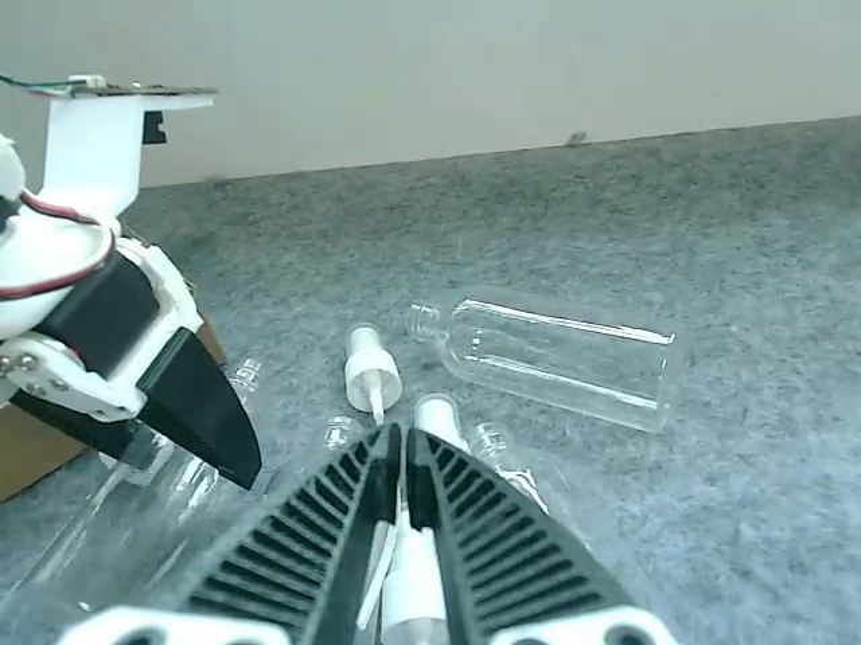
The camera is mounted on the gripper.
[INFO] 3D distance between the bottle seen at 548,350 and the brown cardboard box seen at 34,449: 8.6 in
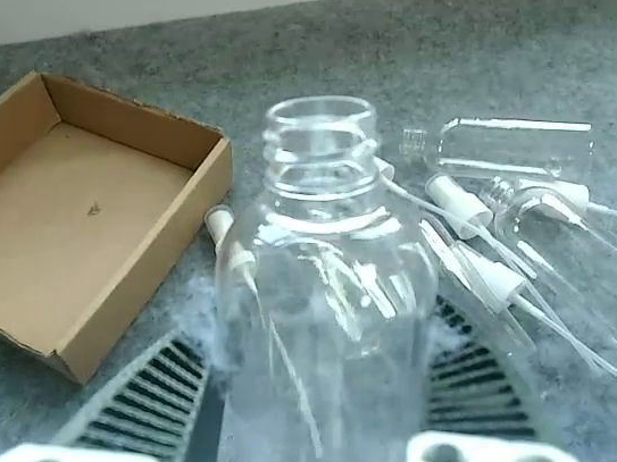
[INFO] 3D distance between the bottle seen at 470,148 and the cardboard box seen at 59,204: 10.9 in
